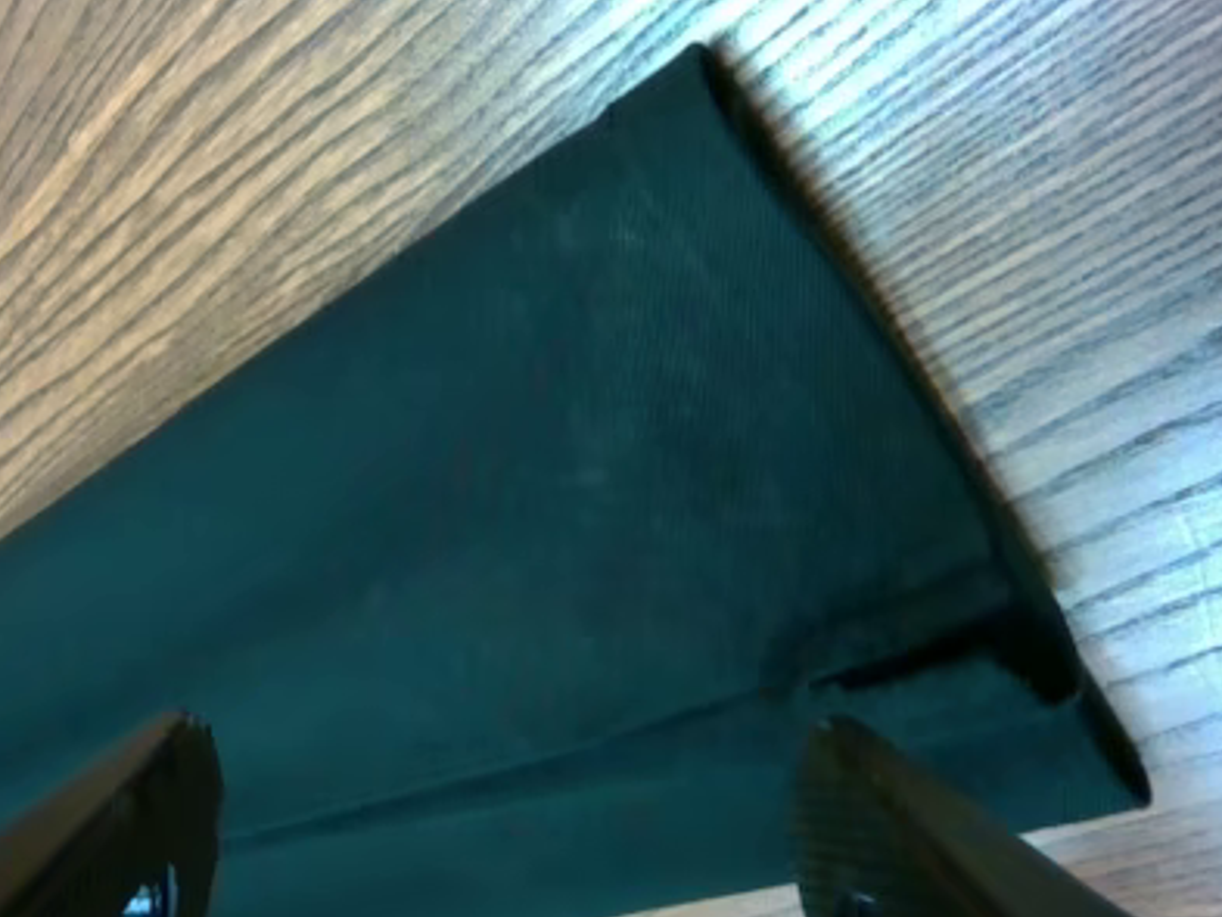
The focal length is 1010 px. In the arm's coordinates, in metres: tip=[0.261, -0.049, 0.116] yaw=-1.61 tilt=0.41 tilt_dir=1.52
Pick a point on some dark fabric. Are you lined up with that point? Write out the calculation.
Dark fabric: pixel (561, 529)
Spot straight below the gripper: (743, 360)
Error right in the image: about -0.036 m
Error up in the image: about -0.049 m
Image right, in the arm's axes = (cos(yaw), sin(yaw)) = (cos(-1.61), sin(-1.61)) = (-0.039, -0.999)
Image up, in the arm's axes = (-sin(yaw), cos(yaw)) = (0.999, -0.039)
Move = error right * image right + error up * image up = -0.036 * (-0.039, -0.999) + (-0.049) * (0.999, -0.039) = (-0.048, 0.038) m
New position = tip + move = (0.261, -0.049) + (-0.048, 0.038) = (0.213, -0.011) m
Length of the move = sqrt((-0.048)^2 + 0.038^2) = 0.061 m
Lined up (within 0.02 m)? 0.061 >= 0.02, so no
